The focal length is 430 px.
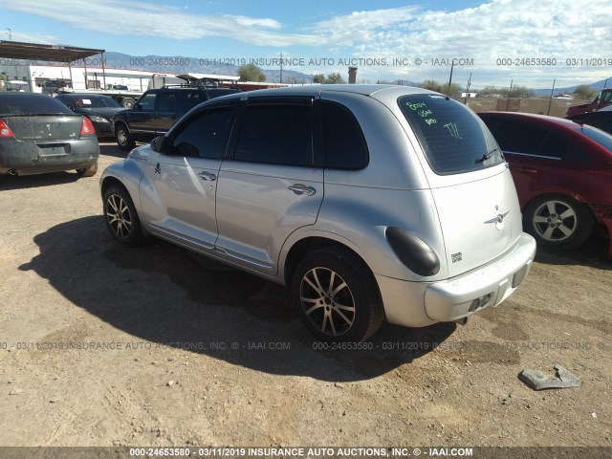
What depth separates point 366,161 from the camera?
2.82 m

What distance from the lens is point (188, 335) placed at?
10.9 feet

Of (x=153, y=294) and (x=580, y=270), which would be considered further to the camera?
(x=580, y=270)

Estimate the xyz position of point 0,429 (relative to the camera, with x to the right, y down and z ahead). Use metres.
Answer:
(-1.70, 1.11, 2.37)

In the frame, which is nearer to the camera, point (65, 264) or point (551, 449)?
point (551, 449)

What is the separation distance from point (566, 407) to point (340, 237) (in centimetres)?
174

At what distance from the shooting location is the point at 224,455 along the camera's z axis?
224 cm

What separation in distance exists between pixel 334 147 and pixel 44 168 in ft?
21.0

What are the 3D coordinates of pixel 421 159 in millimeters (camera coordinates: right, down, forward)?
(734, -448, 2711)

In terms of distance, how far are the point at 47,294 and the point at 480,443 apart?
3717 mm

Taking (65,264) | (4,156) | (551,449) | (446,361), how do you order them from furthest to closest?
(4,156)
(65,264)
(446,361)
(551,449)

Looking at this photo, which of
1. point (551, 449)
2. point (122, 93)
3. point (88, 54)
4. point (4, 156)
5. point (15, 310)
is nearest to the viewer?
point (551, 449)

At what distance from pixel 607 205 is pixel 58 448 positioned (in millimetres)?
5466

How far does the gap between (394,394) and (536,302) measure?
6.71ft

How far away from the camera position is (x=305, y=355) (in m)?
3.10

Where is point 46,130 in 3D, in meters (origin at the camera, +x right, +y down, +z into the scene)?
(-4.46, -1.70, 7.31)

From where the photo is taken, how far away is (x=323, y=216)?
9.58ft

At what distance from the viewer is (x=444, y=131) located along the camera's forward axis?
3021 millimetres

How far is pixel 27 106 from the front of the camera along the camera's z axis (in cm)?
740

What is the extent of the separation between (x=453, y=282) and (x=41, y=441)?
251cm

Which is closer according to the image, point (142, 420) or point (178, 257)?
point (142, 420)

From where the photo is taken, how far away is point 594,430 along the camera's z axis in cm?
243

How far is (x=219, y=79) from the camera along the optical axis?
2650 centimetres
